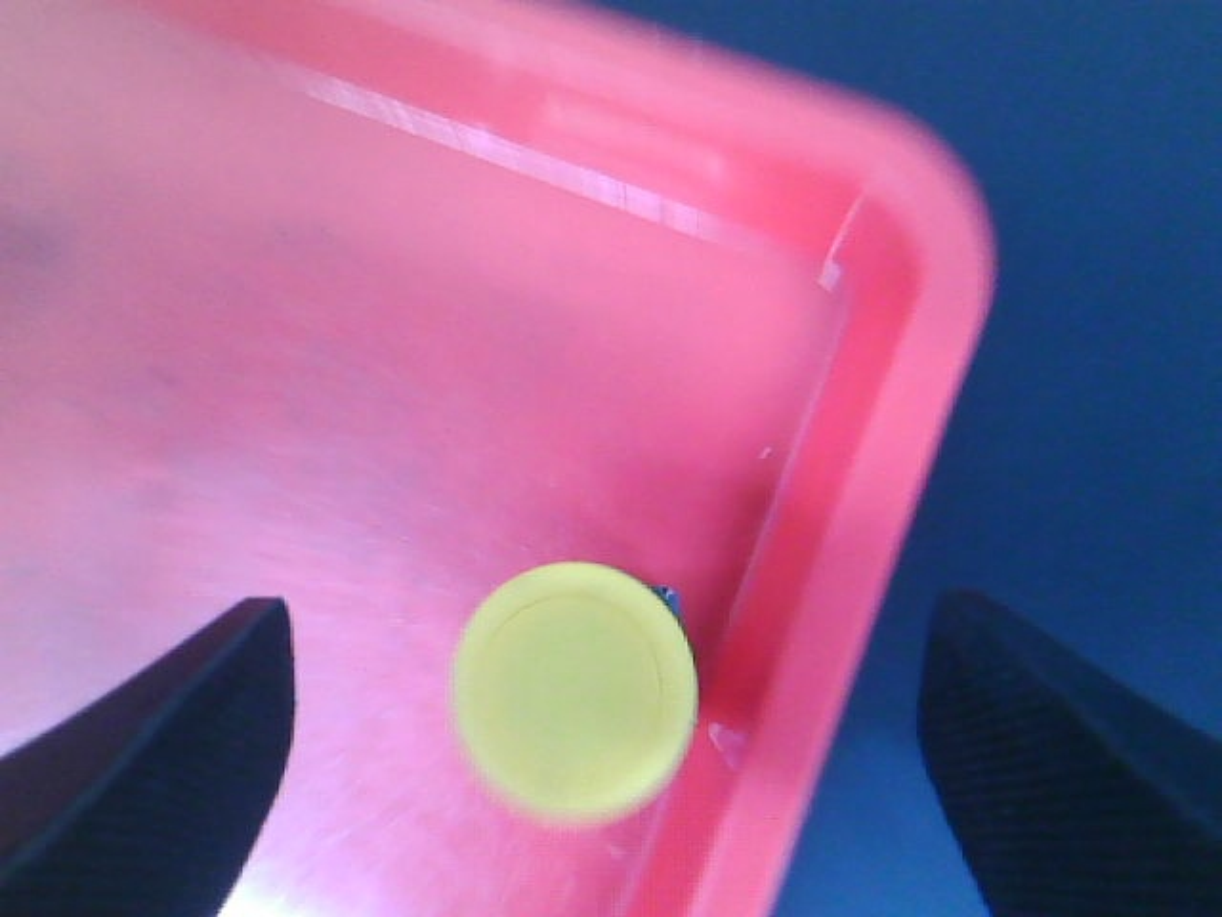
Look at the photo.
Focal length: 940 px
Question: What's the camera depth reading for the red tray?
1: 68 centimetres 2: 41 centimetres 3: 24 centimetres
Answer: 3

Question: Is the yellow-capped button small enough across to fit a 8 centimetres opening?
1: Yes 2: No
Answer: 1

